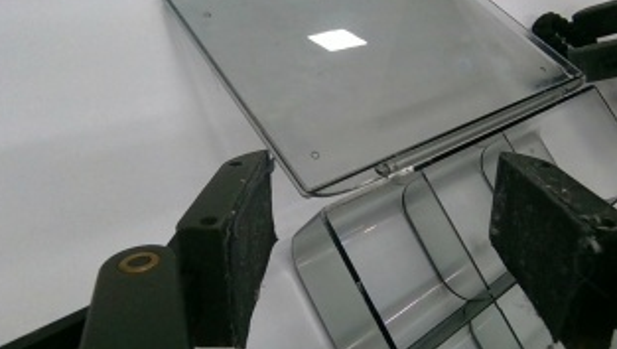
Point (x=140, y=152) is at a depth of 0.171 m.
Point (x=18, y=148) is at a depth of 0.158 m.
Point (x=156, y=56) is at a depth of 0.189 m.
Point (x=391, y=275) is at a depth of 0.184 m.
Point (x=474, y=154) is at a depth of 0.225 m.
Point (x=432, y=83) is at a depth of 0.239 m.
